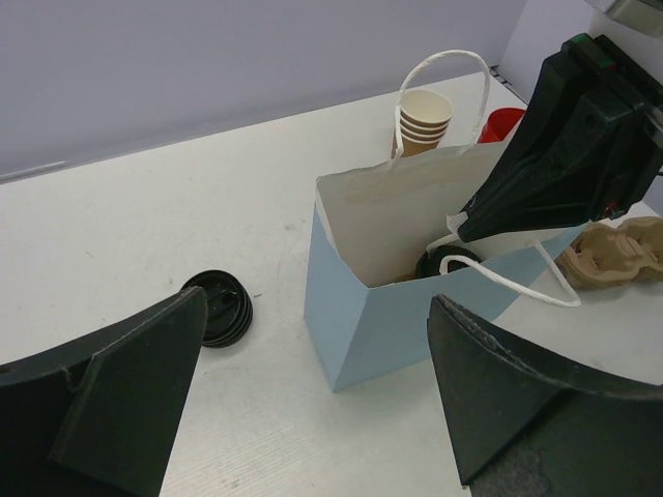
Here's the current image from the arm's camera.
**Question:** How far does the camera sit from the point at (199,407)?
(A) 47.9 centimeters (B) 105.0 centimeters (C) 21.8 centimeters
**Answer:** A

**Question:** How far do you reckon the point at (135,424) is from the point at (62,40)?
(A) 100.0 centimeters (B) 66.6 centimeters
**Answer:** B

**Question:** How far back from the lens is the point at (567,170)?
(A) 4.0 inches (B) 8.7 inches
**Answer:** B

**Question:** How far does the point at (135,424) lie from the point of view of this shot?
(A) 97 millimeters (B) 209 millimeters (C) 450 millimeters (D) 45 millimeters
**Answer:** A

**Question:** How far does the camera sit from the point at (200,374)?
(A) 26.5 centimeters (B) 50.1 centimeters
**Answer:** B

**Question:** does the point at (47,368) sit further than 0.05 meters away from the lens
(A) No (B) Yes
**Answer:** B

